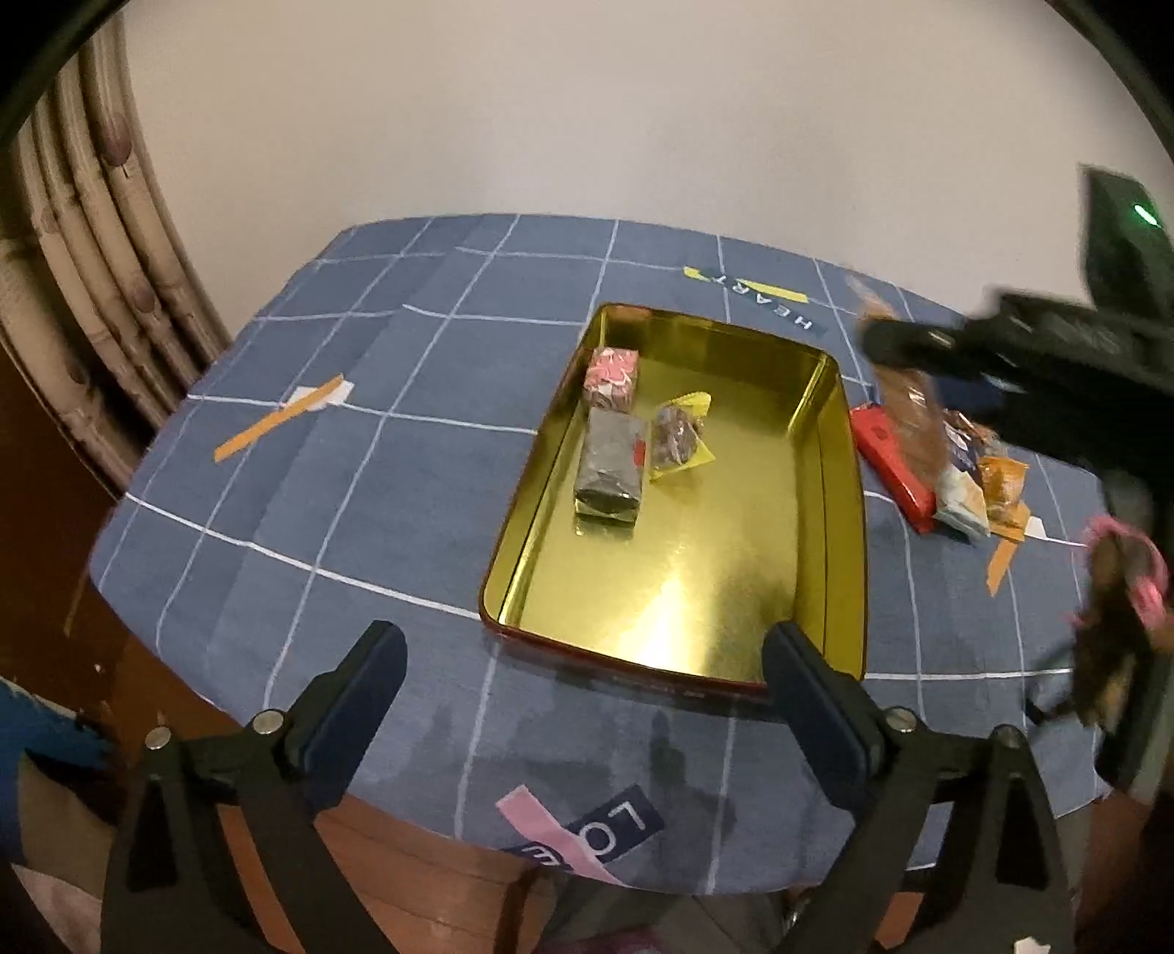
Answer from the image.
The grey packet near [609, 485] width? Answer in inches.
1.4 inches

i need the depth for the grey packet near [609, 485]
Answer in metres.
0.237 metres

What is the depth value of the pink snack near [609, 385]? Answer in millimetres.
283 millimetres

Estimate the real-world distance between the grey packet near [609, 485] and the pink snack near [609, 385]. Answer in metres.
0.080 metres

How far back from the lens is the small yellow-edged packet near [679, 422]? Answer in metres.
0.263 metres

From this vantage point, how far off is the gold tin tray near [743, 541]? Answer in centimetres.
25.1 centimetres

